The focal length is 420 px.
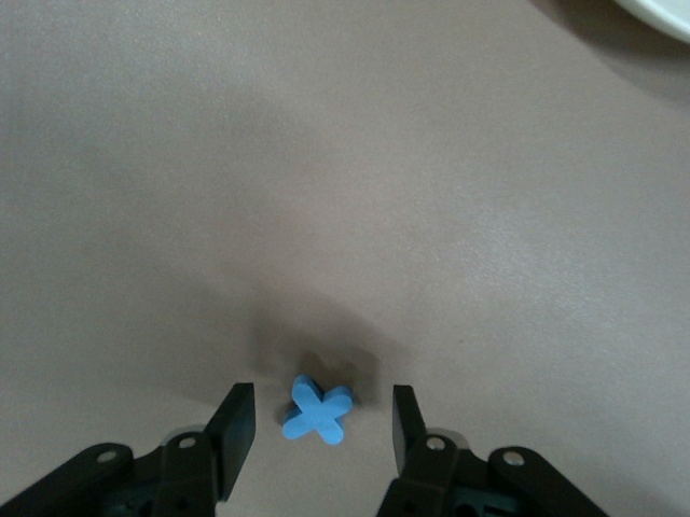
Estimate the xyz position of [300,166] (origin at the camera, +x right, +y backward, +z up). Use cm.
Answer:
(-1.7, -15.1, 3.5)

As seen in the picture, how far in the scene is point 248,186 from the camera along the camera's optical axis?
0.497 ft

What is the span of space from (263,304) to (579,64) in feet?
0.480

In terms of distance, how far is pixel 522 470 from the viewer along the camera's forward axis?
0.333 feet

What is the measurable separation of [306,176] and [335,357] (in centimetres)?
7.0

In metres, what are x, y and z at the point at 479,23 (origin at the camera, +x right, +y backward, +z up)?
(0.046, -0.147, 0.085)

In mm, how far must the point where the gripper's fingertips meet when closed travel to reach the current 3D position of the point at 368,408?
19

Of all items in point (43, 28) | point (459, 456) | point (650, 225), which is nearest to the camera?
point (459, 456)

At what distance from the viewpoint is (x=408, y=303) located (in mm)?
162

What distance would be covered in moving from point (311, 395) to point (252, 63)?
122mm

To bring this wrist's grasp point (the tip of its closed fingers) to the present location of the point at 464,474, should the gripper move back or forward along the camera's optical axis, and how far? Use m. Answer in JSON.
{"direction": "back", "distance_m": 0.056}

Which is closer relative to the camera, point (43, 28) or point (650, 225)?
point (43, 28)

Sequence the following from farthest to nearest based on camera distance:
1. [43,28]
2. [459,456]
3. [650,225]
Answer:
[650,225] > [43,28] > [459,456]

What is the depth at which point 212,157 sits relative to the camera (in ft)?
0.489

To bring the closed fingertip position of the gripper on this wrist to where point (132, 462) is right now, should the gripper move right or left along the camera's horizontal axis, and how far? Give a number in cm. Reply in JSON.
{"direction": "left", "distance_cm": 4.6}

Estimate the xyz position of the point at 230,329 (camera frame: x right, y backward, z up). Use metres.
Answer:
(-0.045, -0.160, -0.025)

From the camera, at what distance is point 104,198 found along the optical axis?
0.149 meters

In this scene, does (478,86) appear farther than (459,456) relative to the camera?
Yes

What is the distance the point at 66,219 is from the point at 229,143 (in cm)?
6.5

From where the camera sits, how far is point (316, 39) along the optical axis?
0.145 meters

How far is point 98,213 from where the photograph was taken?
15.0 cm

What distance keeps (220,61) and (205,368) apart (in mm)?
113

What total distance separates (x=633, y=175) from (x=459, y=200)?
68mm

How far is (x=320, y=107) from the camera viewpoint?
0.487ft

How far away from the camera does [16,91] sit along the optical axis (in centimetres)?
14.1

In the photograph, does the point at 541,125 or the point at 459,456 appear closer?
the point at 459,456

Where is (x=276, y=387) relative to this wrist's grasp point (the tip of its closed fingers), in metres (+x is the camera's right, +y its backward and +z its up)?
(-0.018, -0.001, 0.013)
